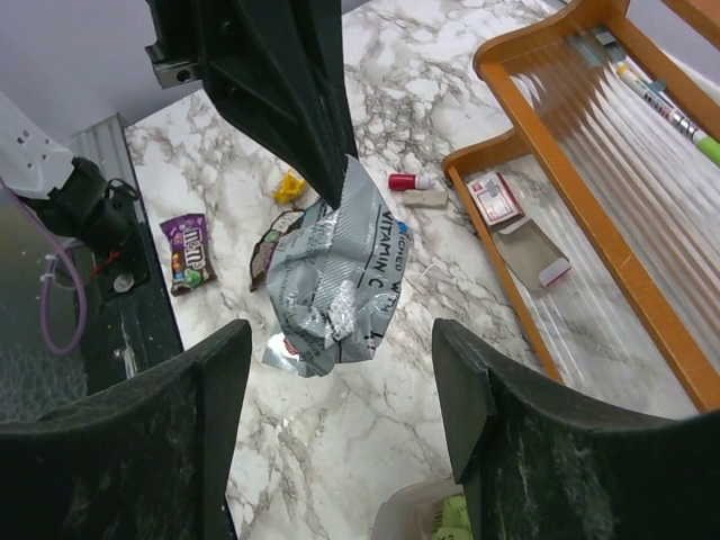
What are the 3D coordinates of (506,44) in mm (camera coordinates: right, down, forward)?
(137, -215, 415)

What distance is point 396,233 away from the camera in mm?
155

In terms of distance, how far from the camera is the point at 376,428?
44.2 centimetres

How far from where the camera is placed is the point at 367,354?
146 millimetres

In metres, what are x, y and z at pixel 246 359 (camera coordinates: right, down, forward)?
(-0.037, 0.028, 0.142)

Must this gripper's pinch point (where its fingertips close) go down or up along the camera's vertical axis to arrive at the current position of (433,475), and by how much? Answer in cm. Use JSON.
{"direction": "down", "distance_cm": 17.1}

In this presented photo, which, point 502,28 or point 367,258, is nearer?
point 367,258

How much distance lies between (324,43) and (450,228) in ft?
1.278

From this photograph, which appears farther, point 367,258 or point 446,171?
point 446,171

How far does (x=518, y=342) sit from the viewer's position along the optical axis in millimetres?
452

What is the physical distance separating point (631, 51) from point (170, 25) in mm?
399

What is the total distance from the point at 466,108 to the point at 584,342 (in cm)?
35.8

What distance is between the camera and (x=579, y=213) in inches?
12.98

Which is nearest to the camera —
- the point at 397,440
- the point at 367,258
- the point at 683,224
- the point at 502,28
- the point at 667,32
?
the point at 367,258

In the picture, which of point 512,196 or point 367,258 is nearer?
point 367,258

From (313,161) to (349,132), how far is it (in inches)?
0.74

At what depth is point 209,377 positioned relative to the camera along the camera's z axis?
4.14 inches

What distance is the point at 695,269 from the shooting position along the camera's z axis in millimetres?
450

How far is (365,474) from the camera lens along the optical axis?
423 mm

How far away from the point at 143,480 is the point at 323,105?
5.49 inches

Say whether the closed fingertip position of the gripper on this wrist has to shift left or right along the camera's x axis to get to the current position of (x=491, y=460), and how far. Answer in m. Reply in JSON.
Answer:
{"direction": "right", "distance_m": 0.033}

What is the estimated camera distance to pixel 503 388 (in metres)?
0.086

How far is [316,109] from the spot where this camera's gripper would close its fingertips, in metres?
0.082

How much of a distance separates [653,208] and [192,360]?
0.540 m

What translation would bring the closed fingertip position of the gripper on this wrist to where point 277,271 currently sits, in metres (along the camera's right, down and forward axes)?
(-0.022, -0.018, 0.000)

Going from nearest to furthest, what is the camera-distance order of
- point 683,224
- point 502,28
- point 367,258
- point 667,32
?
point 367,258 → point 683,224 → point 667,32 → point 502,28

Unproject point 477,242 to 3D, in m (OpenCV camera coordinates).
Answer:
(0.134, -0.034, 0.515)
